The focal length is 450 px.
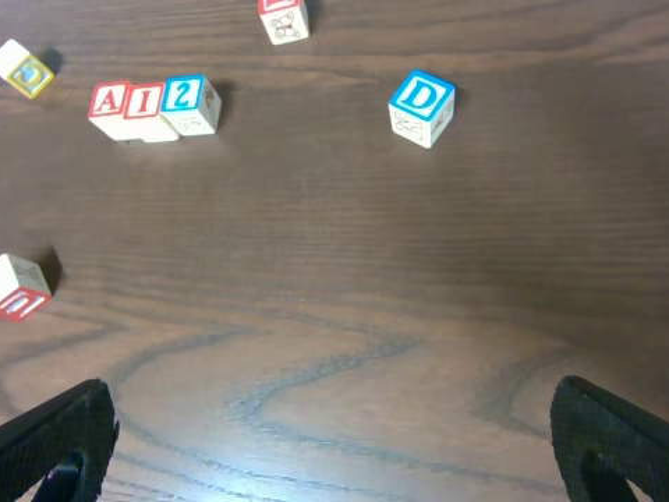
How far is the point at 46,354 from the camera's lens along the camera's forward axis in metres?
0.30

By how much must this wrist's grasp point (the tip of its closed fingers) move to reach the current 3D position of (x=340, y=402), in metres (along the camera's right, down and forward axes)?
(0.005, 0.051, 0.161)

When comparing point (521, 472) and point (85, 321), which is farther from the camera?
point (85, 321)

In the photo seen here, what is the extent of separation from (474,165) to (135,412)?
0.857 feet

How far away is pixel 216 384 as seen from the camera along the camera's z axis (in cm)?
27.3

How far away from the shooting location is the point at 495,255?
265mm

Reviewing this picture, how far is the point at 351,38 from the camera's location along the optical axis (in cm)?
33.5

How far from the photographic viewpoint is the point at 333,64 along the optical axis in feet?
1.09

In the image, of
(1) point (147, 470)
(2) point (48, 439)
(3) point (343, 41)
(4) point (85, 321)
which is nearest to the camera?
(2) point (48, 439)

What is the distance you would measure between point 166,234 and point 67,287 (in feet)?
0.27

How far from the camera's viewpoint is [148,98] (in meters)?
0.31

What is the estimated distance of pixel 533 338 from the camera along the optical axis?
0.25 meters

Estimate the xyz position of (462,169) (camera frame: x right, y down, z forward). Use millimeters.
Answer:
(80, -51, 286)

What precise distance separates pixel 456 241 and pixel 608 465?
0.20 m

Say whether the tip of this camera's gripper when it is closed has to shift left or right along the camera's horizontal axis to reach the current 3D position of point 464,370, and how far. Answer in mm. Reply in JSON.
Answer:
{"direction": "right", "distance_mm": 73}

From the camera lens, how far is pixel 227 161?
0.32 metres

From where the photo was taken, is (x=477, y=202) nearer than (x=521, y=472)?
No

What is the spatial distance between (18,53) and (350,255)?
12.77 inches

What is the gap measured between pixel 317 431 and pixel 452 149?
19.1 cm

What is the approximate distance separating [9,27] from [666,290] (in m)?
0.57

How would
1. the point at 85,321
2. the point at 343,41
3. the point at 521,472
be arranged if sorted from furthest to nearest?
the point at 343,41 → the point at 85,321 → the point at 521,472

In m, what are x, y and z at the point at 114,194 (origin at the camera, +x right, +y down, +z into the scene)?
(-0.164, -0.042, 0.333)

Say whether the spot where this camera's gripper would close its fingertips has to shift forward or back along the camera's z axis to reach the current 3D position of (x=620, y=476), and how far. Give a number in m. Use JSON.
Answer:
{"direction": "back", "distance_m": 0.023}

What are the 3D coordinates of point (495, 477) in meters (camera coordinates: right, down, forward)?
(0.082, 0.115, 0.230)

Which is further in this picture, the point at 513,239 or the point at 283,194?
the point at 283,194

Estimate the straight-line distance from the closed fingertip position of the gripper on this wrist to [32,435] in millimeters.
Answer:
53

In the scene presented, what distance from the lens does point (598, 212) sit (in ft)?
0.85
